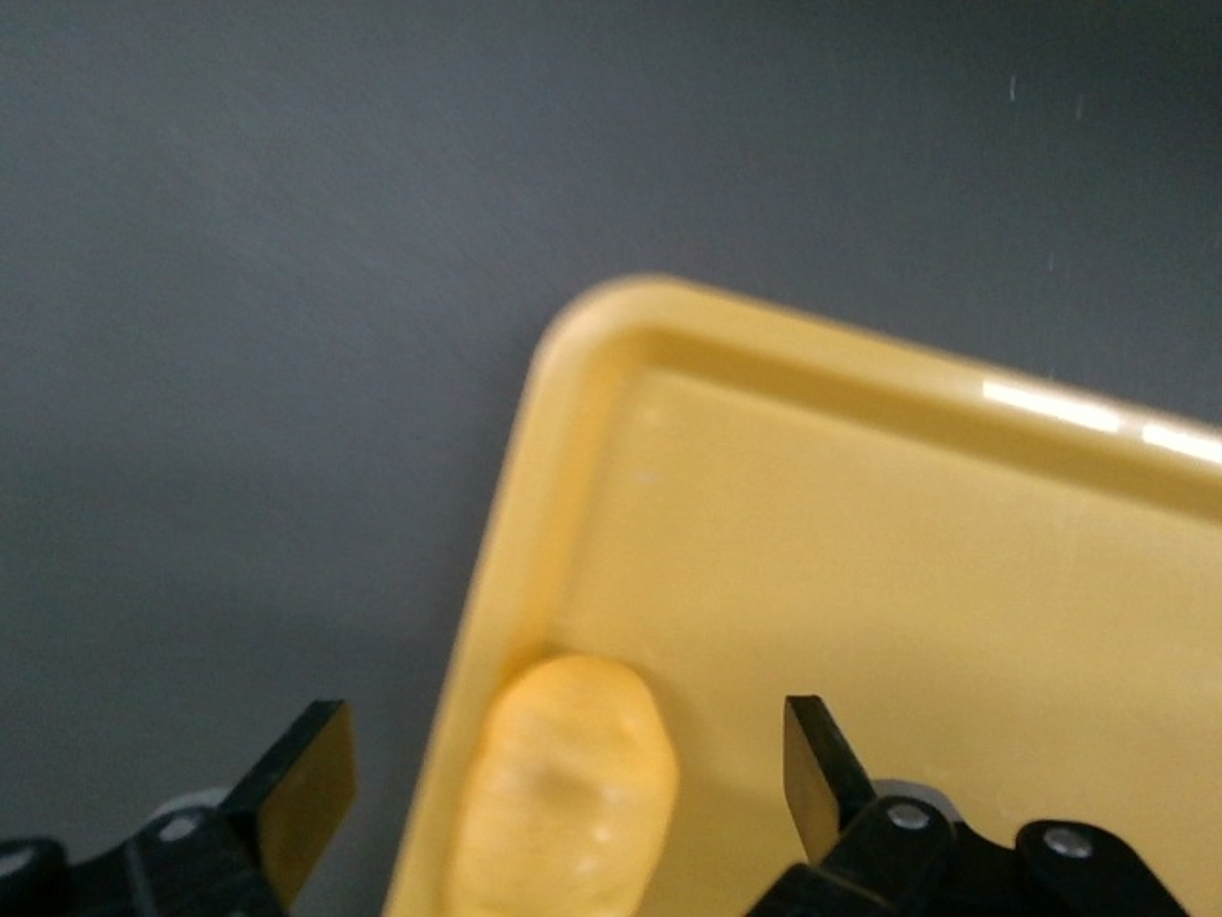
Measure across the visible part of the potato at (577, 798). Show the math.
Real size ≈ 6.4 cm
Edges: (467, 774), (672, 820)
Size in the image = √((672 − 467)² + (820 − 774)²) = 210 px
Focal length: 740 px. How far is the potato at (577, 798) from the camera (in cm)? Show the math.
Distance from the camera = focal length × real size ÷ size in the image = 740 × 6.4 ÷ 210 = 22.6 cm
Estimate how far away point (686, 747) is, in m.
0.260
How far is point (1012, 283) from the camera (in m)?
0.257
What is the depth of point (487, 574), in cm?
23.4
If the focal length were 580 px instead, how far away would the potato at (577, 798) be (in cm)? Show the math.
Distance from the camera = focal length × real size ÷ size in the image = 580 × 6.4 ÷ 210 = 17.7 cm
